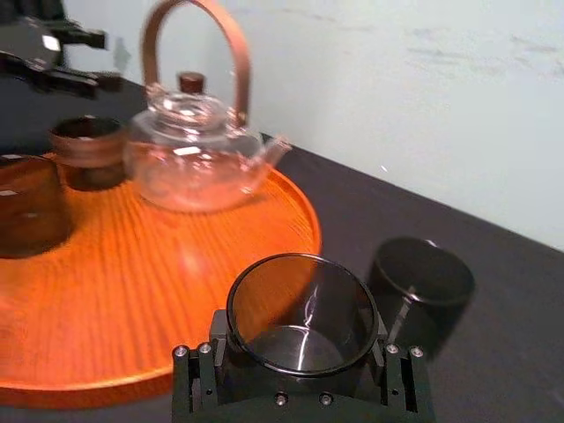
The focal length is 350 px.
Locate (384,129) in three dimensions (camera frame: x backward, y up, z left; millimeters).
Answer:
(-454, 114, -132)

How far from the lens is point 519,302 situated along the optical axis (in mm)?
293

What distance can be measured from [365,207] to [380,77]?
0.168 meters

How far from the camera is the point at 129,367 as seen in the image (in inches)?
8.15

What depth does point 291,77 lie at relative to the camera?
1.681 feet

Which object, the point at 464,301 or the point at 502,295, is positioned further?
the point at 502,295

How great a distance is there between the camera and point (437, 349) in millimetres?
233

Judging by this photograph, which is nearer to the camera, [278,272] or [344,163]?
[278,272]

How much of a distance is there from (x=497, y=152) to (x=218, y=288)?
1.099ft

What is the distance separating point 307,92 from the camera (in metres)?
0.506

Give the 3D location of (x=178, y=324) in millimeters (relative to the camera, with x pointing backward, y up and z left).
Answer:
(-237, -74, 72)

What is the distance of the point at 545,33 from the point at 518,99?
0.194ft

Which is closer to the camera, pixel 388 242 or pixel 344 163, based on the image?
pixel 388 242

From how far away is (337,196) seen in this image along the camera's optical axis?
42.0 cm

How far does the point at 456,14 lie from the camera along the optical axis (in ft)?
1.180

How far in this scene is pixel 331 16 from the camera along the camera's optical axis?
442 mm

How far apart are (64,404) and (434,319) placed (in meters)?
0.214
